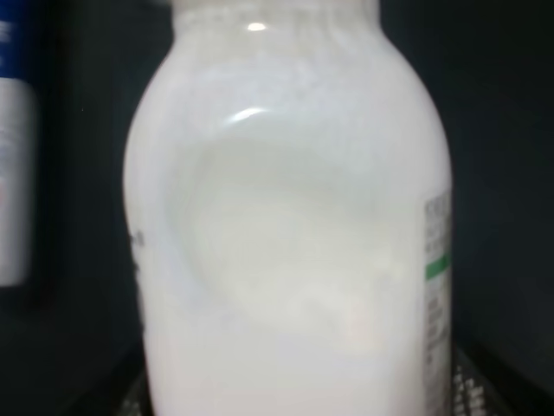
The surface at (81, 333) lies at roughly 28.4cm from the camera.
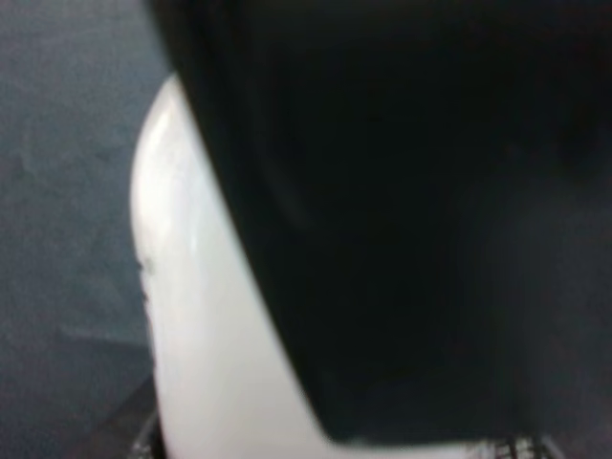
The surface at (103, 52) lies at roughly 38.5cm from the camera.
